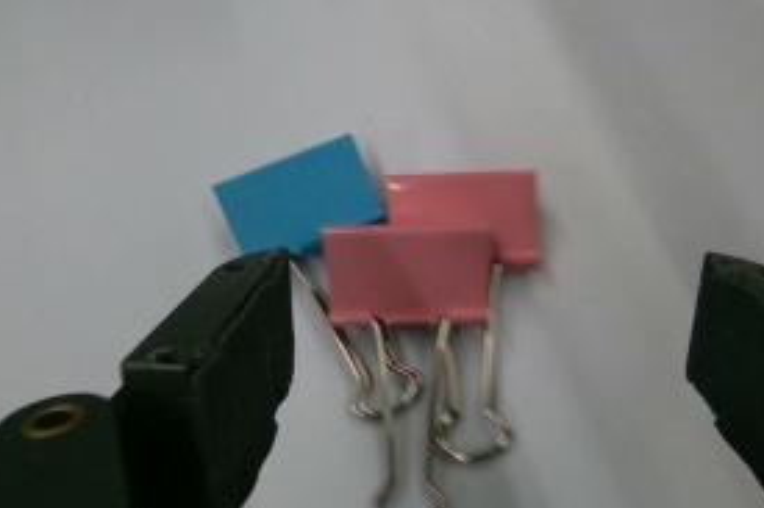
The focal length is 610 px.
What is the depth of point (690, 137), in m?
0.195
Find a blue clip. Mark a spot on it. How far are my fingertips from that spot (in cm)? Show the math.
Where the fingertips would meet: pixel (480, 276), depth ≈ 11.2 cm
Blue clip: pixel (298, 195), depth ≈ 16.7 cm
Forward = object depth - fingertip depth = 16.7 - 11.2 = 5.5 cm
Right of the fingertips ≈ -4.6 cm
Down from the fingertips ≈ -1.9 cm
Total distance = √(forward² + right² + down²) = √(5.5² + (-4.6)² + (-1.9)²) = 7.4 cm
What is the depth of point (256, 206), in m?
0.166
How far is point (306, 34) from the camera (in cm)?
21.8
